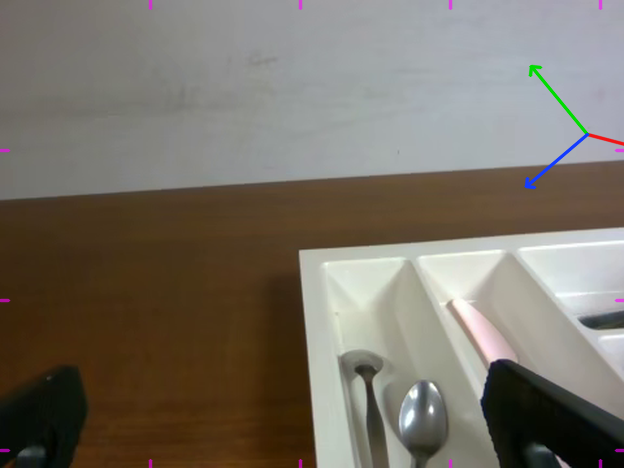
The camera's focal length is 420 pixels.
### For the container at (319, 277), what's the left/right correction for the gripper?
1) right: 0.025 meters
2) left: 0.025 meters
1

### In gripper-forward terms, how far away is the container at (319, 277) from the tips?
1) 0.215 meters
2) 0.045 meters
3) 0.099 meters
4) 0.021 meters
1

